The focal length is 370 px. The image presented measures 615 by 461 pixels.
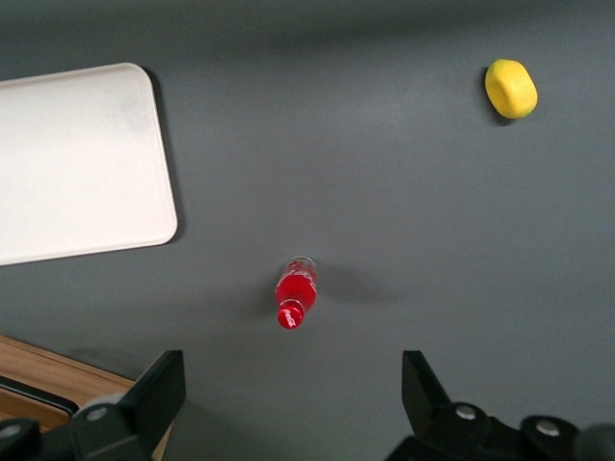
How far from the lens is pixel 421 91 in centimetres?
53.8

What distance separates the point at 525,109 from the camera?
19.29 inches

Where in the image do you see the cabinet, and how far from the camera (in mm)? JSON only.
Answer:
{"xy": [37, 370], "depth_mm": 569}

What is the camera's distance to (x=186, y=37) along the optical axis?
0.537 metres

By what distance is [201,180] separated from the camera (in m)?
0.568

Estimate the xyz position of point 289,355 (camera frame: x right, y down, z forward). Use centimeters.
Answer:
(-2.9, 20.4, 60.6)

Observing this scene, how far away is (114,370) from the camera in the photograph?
2.042 ft

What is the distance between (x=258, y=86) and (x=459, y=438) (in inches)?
21.22

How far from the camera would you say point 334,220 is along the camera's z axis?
1.875 ft

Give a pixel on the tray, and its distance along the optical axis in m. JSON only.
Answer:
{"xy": [82, 162], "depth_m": 0.567}

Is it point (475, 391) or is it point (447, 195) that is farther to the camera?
point (475, 391)

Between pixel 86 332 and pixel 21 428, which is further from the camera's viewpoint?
pixel 86 332

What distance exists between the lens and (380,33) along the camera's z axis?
0.529 meters

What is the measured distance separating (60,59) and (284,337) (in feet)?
1.767

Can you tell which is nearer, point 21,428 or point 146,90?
point 21,428

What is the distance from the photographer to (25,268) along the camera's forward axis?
0.596m

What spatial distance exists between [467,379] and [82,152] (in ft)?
2.326

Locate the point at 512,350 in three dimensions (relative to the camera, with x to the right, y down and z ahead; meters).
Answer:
(0.333, 0.195, 0.595)

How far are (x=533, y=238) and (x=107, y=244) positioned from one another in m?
0.665
